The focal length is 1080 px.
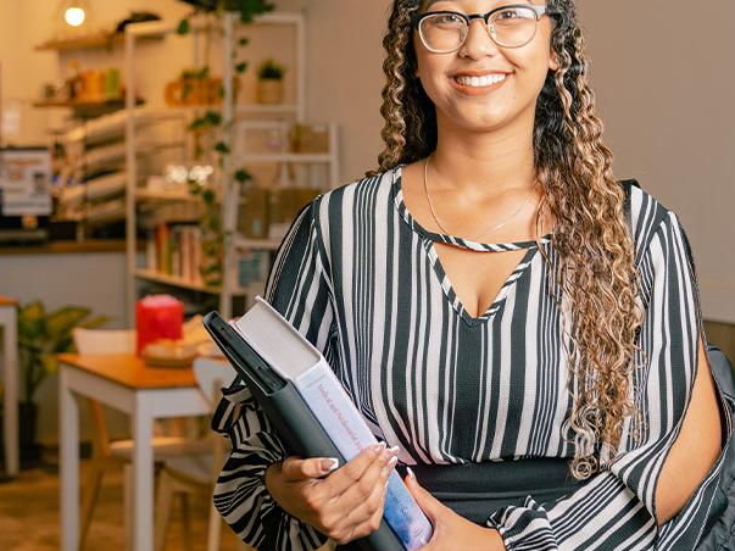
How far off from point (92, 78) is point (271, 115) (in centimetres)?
238

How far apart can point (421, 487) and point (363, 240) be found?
0.29 meters

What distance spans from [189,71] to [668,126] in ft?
10.5

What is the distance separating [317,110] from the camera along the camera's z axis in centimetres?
551

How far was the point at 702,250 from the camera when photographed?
3.32 metres

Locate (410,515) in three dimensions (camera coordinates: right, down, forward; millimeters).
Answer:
(45, 252, 1147)

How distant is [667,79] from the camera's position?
3.38 m

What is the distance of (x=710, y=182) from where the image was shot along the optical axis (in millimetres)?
3257

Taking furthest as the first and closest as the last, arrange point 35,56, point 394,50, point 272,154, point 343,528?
point 35,56 → point 272,154 → point 394,50 → point 343,528

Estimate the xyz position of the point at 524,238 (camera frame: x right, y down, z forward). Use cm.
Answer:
(18, -4, 127)

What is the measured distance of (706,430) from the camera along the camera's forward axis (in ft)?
4.03

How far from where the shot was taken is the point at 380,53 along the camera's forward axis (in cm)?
479

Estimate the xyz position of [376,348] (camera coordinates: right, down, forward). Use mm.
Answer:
(10, 83, 1244)

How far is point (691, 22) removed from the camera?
10.8 ft

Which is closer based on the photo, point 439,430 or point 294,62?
point 439,430

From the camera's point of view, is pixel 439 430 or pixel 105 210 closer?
pixel 439 430

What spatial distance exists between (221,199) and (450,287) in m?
4.52

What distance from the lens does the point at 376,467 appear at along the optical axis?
1102 millimetres

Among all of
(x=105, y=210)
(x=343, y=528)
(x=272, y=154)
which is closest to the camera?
(x=343, y=528)

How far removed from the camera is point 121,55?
7706mm

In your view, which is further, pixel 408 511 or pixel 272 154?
pixel 272 154

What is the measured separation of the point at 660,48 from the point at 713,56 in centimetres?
22

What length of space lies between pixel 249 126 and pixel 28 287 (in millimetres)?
1748
